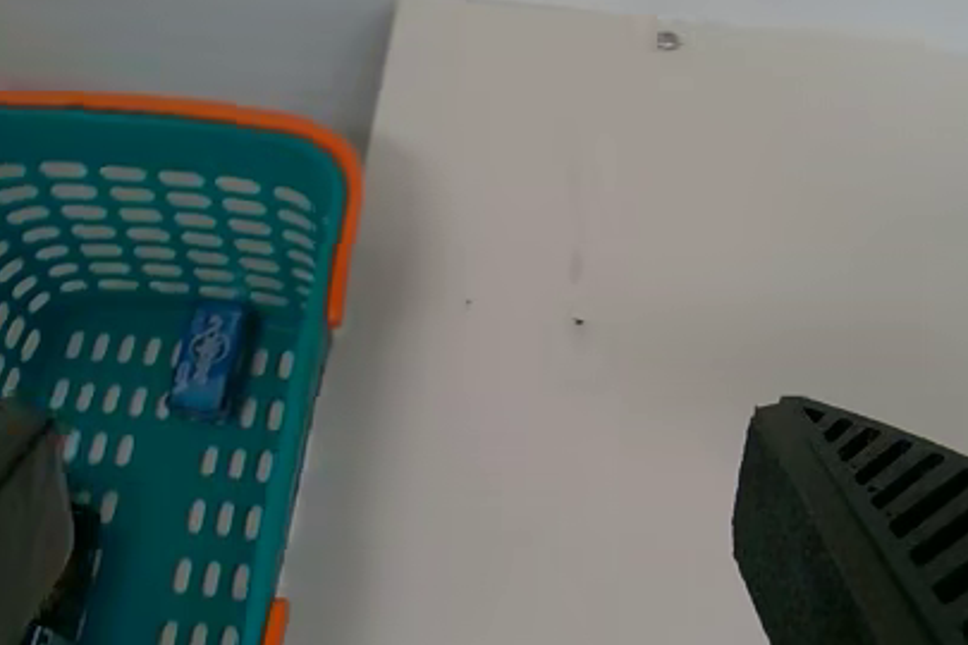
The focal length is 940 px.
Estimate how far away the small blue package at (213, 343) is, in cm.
63.5
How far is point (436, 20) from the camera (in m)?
0.578
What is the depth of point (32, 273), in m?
0.590
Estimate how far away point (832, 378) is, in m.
0.478
